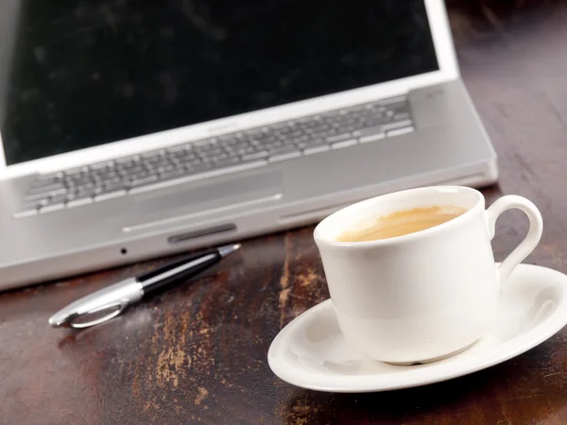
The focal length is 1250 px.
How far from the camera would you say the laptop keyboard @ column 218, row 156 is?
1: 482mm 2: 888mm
2
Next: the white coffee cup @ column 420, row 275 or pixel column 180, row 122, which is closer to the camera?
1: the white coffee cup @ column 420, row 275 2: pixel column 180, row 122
1
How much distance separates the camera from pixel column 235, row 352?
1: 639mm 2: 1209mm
1
